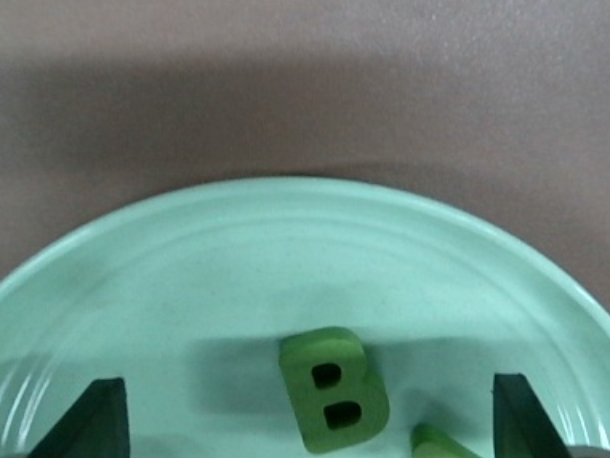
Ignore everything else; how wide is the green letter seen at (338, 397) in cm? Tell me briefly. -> Somewhere near 2.2cm.
